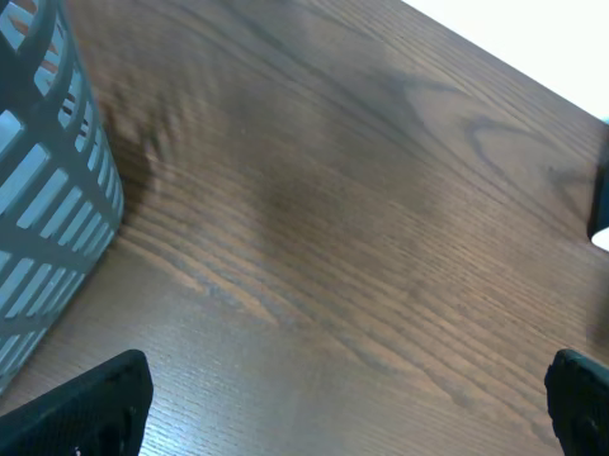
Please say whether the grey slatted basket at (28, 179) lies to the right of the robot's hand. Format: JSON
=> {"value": false}
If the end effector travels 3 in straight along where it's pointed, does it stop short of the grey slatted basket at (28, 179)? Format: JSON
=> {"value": true}
